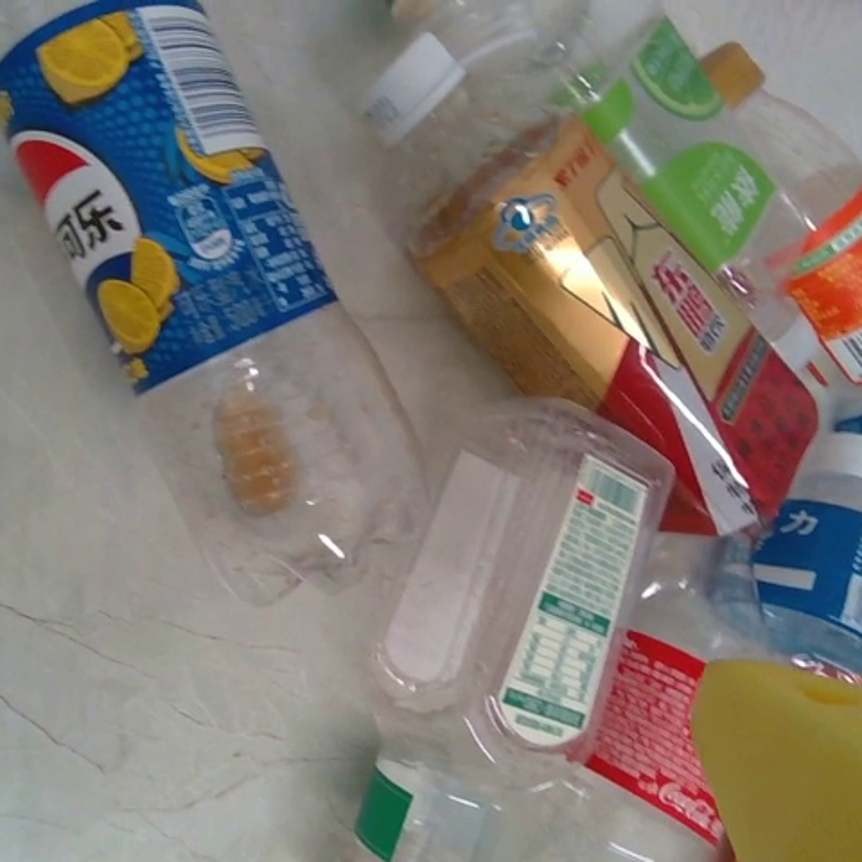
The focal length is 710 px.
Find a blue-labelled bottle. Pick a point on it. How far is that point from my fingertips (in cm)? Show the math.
Where the fingertips would meet: pixel (340, 700), depth ≈ 9.3 cm
Blue-labelled bottle: pixel (175, 236), depth ≈ 15.0 cm
Forward = object depth - fingertip depth = 15.0 - 9.3 = 5.7 cm
Right of the fingertips ≈ -3.5 cm
Down from the fingertips ≈ -7.7 cm
Total distance = √(forward² + right² + down²) = √(5.7² + (-3.5)² + (-7.7)²) = 10.2 cm
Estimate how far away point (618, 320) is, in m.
0.201
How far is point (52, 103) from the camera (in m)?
0.147
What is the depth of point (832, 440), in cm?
29.0
